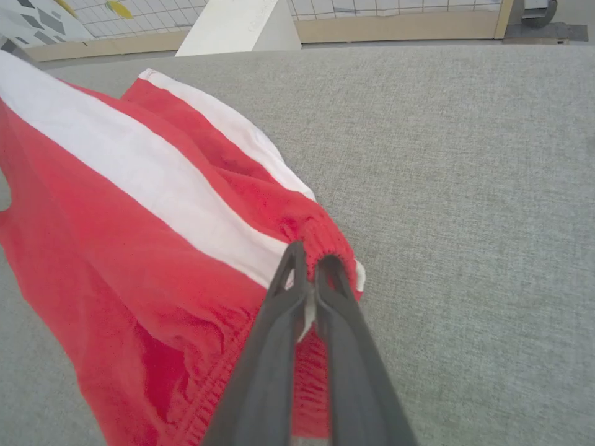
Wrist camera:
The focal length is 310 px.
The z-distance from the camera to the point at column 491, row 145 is 17 centimetres.
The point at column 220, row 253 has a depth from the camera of 16 centimetres.
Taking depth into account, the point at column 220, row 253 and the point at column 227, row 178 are 5 centimetres apart.
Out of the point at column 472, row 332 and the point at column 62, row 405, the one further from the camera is the point at column 62, row 405.
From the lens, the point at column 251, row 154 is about 20 centimetres away.
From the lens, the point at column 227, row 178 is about 18 centimetres away.
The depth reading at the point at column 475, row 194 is 16 centimetres.
